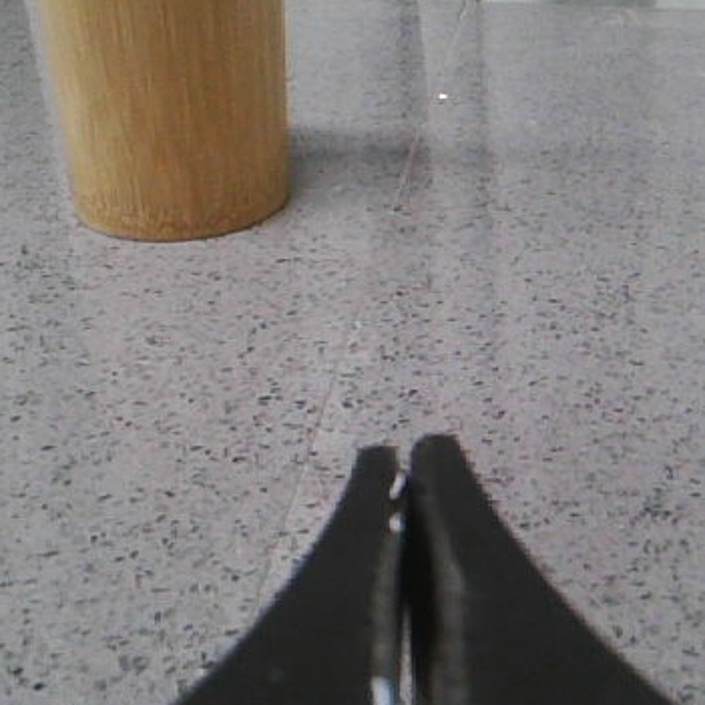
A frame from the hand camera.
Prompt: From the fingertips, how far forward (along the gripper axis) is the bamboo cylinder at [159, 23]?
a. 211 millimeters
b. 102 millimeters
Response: a. 211 millimeters

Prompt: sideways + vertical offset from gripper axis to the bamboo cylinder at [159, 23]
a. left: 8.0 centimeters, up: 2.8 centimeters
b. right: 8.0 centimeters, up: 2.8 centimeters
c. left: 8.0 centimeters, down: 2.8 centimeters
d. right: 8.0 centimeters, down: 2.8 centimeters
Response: a. left: 8.0 centimeters, up: 2.8 centimeters

